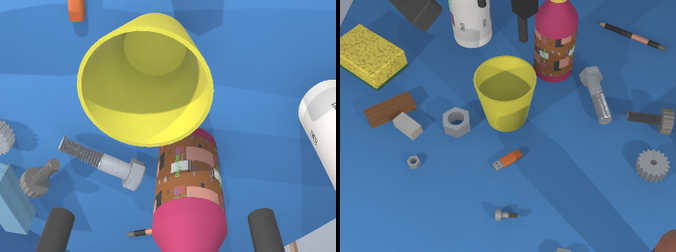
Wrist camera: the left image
<question>Is the bottle at (189, 205) further away from the camera than the cup at (146, 82)? Return a boolean.</question>
<answer>false</answer>
<question>What's the z-distance of the bolt at (107, 163) from the camera, in centimeters?</question>
<answer>30.6 cm</answer>
<question>Say the depth of point (318, 194). Report lengths in centimeters.</question>
<answer>36.3 cm</answer>
<question>How much deeper does point (183, 146) sit in the image than point (234, 32), in centimeters?</question>
<answer>3.7 cm</answer>
